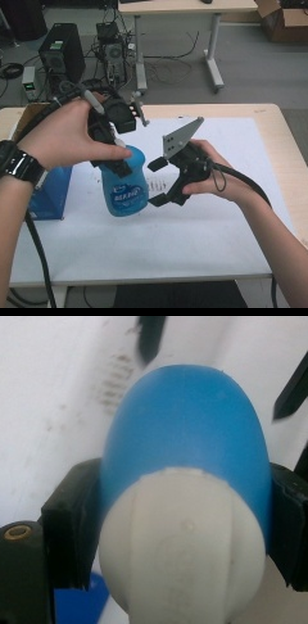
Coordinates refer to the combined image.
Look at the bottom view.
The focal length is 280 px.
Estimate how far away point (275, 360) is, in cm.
32.4
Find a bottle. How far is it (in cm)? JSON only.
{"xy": [185, 438], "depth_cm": 7.6}
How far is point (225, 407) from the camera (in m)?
0.086
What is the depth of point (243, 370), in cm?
32.7
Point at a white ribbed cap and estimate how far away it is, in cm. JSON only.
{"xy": [181, 547], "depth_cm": 6.0}
